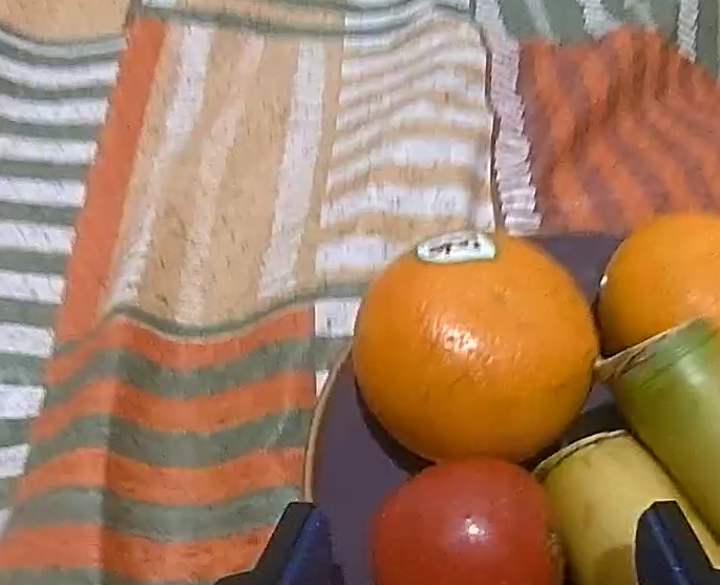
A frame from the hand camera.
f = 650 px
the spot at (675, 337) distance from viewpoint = 140 mm
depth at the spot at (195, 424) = 202 mm
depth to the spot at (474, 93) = 281 mm
